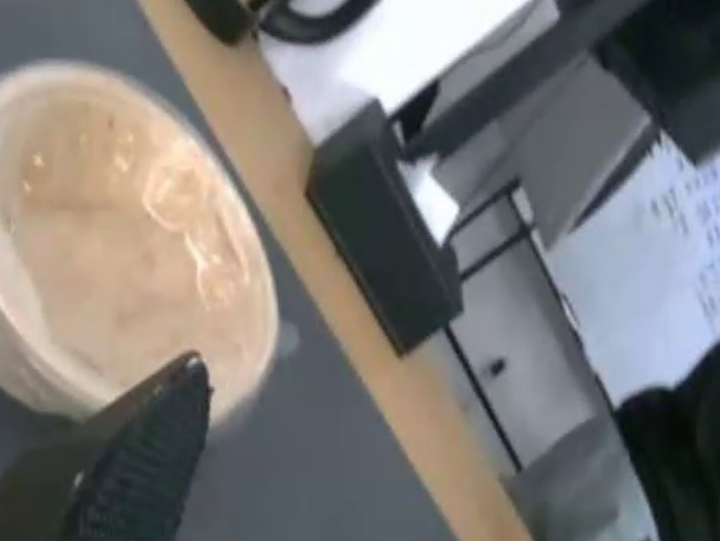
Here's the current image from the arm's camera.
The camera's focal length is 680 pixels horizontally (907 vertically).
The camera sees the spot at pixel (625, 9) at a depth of 0.887 meters.
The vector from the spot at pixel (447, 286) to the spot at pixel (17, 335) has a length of 0.599 meters.
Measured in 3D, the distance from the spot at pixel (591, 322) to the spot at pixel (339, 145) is 2.399 meters.
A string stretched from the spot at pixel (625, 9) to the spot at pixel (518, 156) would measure 1.190 meters.
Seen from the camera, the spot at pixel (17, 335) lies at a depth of 0.247 meters.
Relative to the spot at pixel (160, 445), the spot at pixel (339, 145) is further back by 0.693 meters.
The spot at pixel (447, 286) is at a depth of 0.803 meters.
